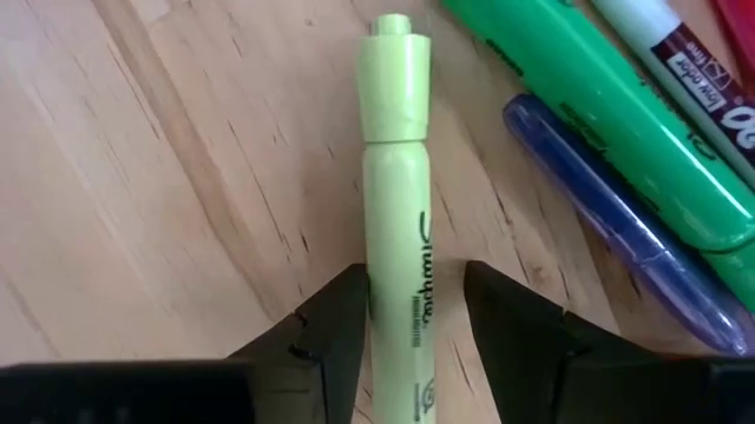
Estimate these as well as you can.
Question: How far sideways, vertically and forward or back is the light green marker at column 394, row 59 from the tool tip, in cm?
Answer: left: 0.9 cm, then up: 5.8 cm, then back: 1.3 cm

